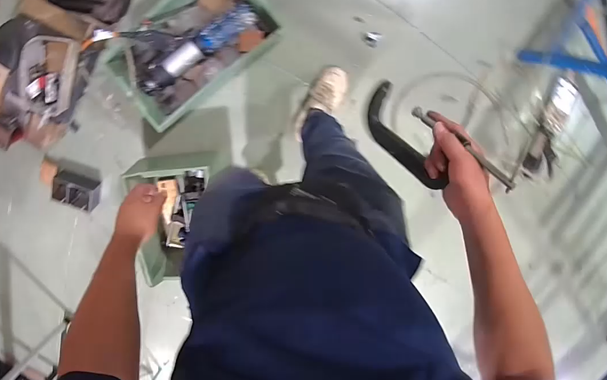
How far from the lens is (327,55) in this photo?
1188mm

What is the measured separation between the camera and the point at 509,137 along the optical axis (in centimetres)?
133.4

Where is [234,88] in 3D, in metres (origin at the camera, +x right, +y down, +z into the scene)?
(-0.242, -0.371, 1.216)

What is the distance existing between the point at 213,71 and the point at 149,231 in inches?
29.60

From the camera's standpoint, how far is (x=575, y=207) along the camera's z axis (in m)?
1.527

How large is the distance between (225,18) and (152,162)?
24.23 inches

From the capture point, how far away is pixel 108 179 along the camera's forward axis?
1302 mm

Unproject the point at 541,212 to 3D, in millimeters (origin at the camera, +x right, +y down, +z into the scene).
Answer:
(1191, 69, 1467)

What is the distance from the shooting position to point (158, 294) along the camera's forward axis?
5.240ft

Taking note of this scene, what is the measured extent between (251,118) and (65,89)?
665mm

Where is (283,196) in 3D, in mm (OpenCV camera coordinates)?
(-29, 9, 518)

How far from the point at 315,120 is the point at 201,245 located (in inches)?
23.49

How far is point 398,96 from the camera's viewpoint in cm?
125.8

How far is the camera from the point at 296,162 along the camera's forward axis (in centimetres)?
127.8

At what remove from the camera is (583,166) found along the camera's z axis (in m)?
1.393

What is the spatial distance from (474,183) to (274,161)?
95.1 cm

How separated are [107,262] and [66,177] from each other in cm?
111.7

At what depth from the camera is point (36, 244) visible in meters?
1.358
